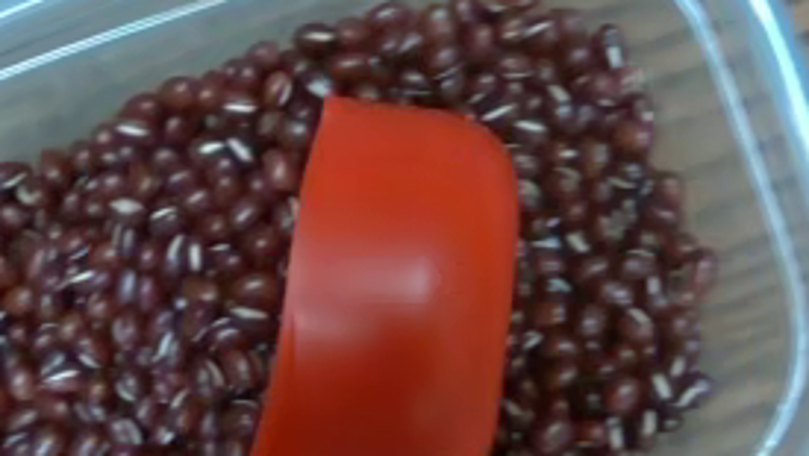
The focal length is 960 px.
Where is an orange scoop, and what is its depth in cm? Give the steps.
Position in the image: (378, 422)
Opposite edges: (281, 335), (500, 379)
Size in the image = sqrt((500 - 281)^2 + (379 - 335)^2) = 223 px
True size ≈ 3.0 cm
Depth = focal length * true size / size in the image = 960 * 3.0 / 223 = 12.9 cm
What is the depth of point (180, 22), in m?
0.154
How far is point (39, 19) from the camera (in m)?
0.142
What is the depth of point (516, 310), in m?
0.169
